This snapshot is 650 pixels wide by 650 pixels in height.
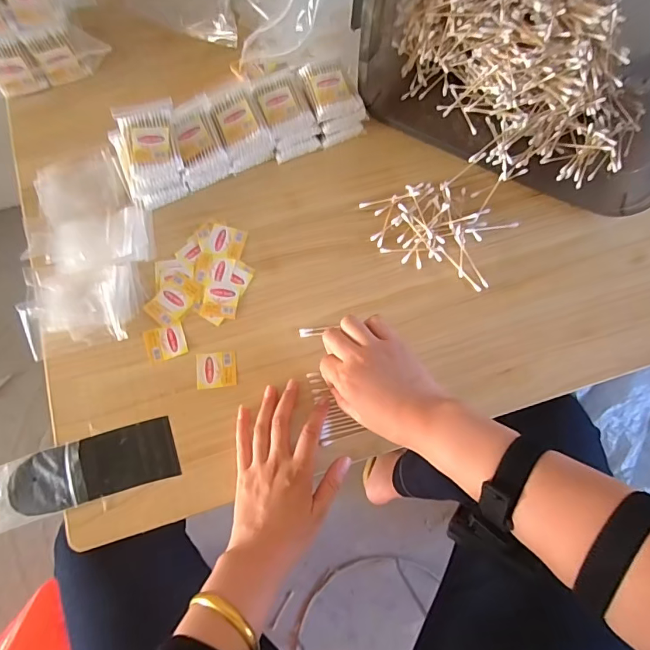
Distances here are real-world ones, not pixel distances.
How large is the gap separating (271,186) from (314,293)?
0.152 meters

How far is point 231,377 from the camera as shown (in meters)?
0.481

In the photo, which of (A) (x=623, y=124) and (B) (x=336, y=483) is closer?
(B) (x=336, y=483)

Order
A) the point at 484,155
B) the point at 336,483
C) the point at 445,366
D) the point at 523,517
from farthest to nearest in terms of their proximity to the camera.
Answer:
the point at 484,155, the point at 445,366, the point at 336,483, the point at 523,517

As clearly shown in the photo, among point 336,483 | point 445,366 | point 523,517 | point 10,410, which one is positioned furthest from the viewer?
point 10,410

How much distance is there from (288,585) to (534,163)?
2.815 ft

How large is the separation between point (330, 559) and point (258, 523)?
1.894 ft

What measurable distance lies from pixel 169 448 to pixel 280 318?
0.593 feet

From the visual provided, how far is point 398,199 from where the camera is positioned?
532mm

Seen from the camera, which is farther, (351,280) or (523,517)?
(351,280)

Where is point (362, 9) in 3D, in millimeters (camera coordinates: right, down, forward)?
(40, -336, 468)

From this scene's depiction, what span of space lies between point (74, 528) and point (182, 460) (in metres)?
0.121

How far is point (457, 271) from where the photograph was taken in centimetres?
50.5

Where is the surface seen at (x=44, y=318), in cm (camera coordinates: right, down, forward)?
(-31.8, -0.7, 49.7)

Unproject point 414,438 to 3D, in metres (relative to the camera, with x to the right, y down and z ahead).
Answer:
(0.076, 0.096, 0.372)

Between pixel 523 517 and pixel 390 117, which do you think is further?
pixel 390 117

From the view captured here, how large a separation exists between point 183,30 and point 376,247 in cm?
40.0

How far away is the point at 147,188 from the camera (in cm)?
49.4

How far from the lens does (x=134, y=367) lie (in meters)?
0.483

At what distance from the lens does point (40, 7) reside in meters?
0.501

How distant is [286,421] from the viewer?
436mm

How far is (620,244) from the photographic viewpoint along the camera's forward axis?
1.682ft

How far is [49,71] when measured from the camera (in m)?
0.558
